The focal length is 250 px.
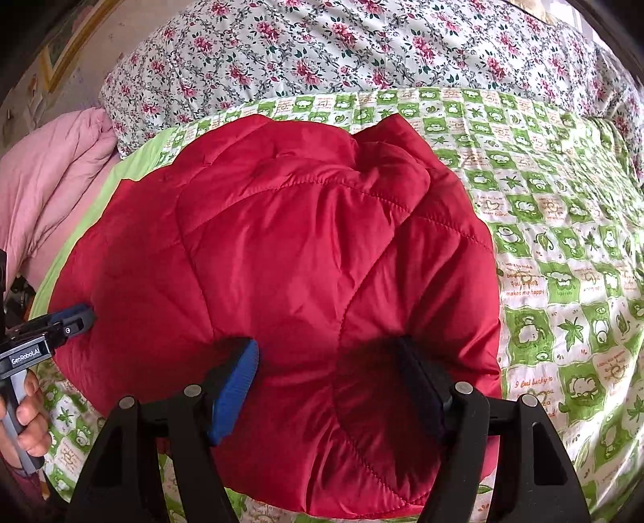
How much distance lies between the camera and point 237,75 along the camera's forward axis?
1.205ft

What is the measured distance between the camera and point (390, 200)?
0.133 metres

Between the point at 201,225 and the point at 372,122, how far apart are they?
0.349 m

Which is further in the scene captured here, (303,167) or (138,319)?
(303,167)

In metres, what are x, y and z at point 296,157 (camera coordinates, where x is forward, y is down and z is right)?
(0.168, -0.088, -0.022)

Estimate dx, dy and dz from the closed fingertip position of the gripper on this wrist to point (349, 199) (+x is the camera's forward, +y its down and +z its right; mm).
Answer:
(7, -80, 12)

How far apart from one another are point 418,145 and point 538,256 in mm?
143

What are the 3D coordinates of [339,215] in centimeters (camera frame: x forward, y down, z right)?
(13.1, -3.2, 0.7)

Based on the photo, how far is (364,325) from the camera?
0.375ft

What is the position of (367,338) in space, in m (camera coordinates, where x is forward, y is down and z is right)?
(0.113, 0.030, 0.019)

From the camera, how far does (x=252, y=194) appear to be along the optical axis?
0.144 m

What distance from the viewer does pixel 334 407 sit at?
0.326 feet

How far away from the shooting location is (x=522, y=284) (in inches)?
5.74

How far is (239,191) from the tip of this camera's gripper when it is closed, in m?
0.108

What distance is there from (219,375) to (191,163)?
0.201 m

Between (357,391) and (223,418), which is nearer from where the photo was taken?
(223,418)

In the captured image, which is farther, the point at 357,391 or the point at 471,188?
the point at 471,188

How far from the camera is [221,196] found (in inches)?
5.71

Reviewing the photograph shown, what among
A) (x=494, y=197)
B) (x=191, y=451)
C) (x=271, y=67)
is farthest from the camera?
(x=271, y=67)

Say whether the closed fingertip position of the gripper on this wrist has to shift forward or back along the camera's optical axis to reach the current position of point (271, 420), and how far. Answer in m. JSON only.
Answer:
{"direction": "back", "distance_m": 0.034}

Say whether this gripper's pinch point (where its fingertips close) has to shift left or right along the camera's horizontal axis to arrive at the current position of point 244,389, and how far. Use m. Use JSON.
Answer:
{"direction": "left", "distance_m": 0.035}

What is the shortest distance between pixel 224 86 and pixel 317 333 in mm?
561

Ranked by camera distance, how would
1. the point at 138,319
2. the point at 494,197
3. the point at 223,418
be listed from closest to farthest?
1. the point at 223,418
2. the point at 138,319
3. the point at 494,197

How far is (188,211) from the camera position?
14.3cm

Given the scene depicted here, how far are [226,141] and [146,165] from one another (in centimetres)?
47.1

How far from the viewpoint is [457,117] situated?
0.304m
